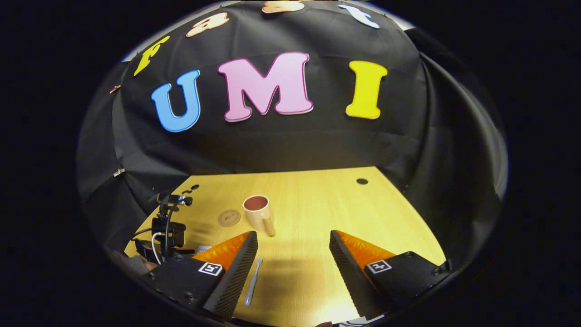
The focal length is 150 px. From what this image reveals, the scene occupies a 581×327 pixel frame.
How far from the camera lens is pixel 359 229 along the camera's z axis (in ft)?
1.167

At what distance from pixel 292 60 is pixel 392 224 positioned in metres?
0.735

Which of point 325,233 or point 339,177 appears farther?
point 339,177

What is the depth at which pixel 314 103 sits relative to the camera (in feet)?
1.681

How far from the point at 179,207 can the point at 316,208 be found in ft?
1.959

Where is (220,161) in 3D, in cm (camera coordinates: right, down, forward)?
(-35.8, -3.8, 67.9)

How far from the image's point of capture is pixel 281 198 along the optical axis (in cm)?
53.6

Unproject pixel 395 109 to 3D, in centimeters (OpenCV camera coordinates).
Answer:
(47.9, -30.2, 49.1)

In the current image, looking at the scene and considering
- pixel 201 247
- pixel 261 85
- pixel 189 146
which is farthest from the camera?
pixel 189 146

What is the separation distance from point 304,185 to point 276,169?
0.580ft

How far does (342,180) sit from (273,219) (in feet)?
1.158

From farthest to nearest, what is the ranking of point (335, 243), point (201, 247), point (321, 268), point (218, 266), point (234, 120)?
point (234, 120) → point (201, 247) → point (321, 268) → point (335, 243) → point (218, 266)

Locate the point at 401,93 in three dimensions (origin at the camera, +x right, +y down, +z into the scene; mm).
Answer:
(511, -389, 441)

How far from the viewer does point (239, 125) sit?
0.554 m

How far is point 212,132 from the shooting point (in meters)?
0.565

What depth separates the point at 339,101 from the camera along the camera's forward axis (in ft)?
1.658

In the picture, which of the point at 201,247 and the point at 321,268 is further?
the point at 201,247

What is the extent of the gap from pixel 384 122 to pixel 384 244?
22.15 inches

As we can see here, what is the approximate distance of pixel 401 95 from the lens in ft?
1.456

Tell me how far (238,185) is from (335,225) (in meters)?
0.477

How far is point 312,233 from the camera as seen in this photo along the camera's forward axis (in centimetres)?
37.1

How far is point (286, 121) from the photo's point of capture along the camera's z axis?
55.2 cm

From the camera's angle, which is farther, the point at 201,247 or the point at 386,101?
the point at 386,101
